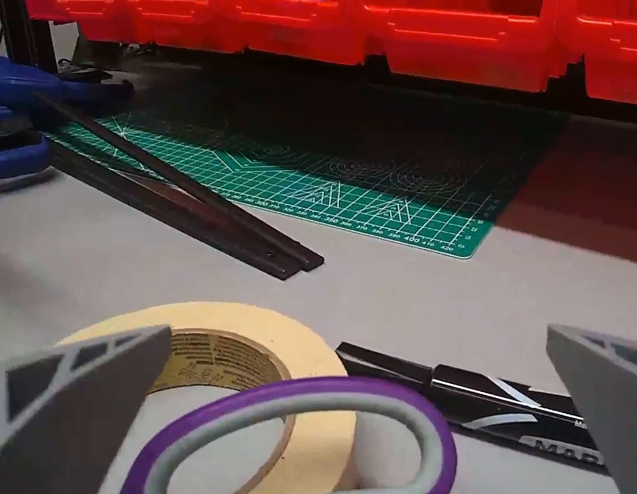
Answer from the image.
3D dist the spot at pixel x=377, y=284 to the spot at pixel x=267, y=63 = 462 mm.
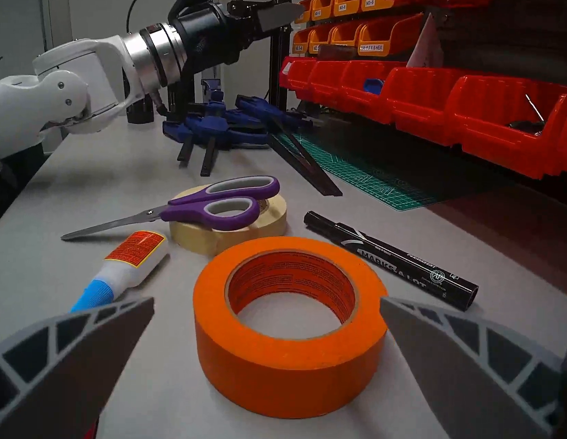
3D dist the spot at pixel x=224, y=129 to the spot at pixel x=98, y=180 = 232 mm.
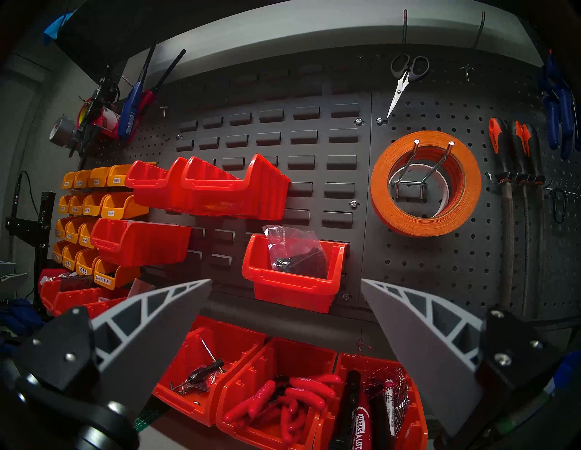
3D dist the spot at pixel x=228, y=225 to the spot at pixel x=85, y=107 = 624 mm.
